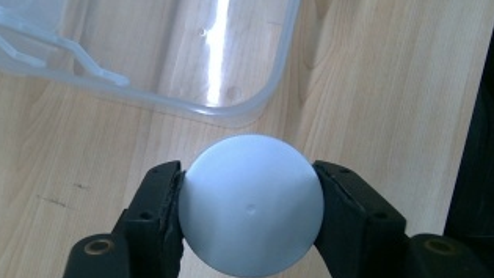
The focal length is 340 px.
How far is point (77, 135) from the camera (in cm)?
30.1
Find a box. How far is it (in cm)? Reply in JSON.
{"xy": [176, 46], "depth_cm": 28.9}
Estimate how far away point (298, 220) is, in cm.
8.4
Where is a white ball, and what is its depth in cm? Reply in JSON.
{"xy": [251, 201], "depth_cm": 8.2}
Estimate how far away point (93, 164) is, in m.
0.298
